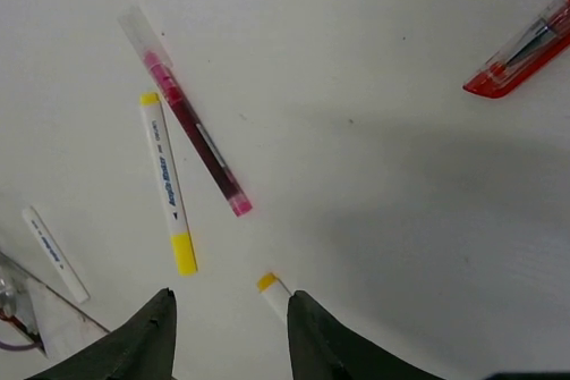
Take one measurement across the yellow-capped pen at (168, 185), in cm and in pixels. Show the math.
True span: about 12.1 cm
Edges: (148, 94), (189, 275)
Apparent span = sqrt((189 - 148)^2 + (275 - 94)^2) = 186 px
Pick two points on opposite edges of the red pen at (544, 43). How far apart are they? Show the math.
True span: about 1.3 cm
Edges: (529, 27), (555, 56)
Apparent span = sqrt((555 - 529)^2 + (56 - 27)^2) = 39 px
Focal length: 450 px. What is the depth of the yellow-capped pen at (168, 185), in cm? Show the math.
Depth = focal length * true span / apparent span = 450 * 12.1 / 186 = 29.3 cm
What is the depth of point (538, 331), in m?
0.173
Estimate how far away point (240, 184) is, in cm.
25.6
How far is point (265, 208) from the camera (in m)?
0.249
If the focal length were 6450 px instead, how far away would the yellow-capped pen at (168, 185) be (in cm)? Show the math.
Depth = focal length * true span / apparent span = 6450 * 12.1 / 186 = 419.6 cm
